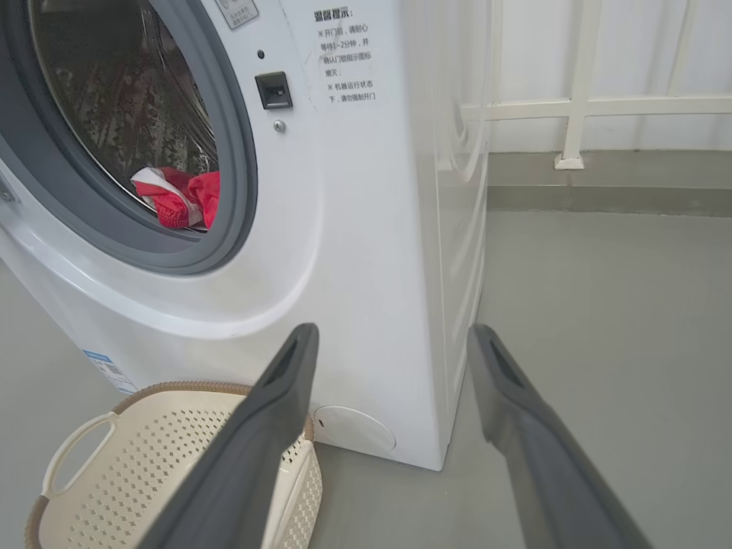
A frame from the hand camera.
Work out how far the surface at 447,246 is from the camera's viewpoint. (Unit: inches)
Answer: 13.7 in or so.
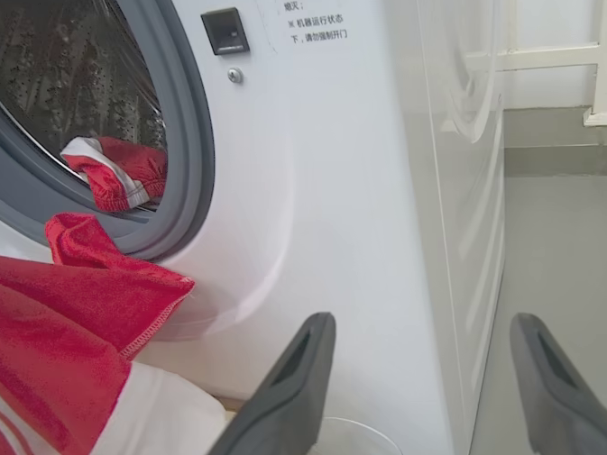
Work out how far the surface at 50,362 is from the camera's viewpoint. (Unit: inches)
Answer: 11.3 in or so.
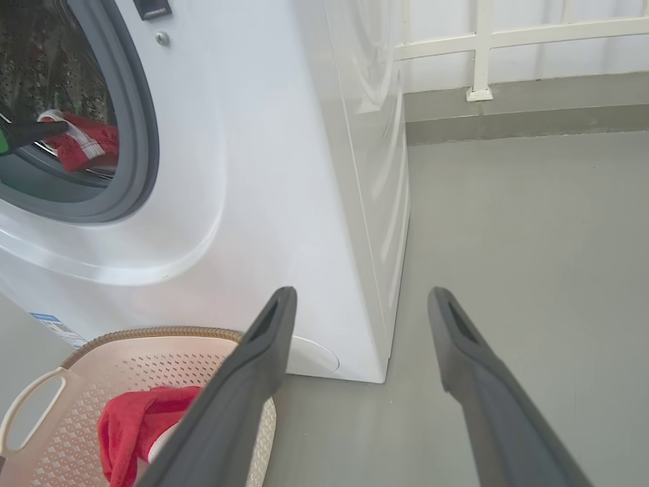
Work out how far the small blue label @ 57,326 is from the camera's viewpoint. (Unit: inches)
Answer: 22.4 in or so.
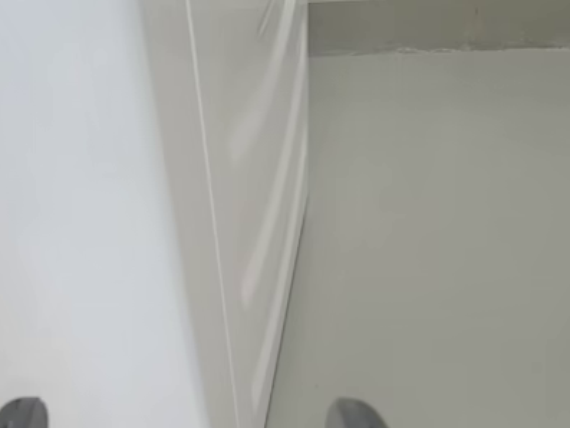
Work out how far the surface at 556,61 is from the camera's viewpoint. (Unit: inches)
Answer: 39.3 in or so.
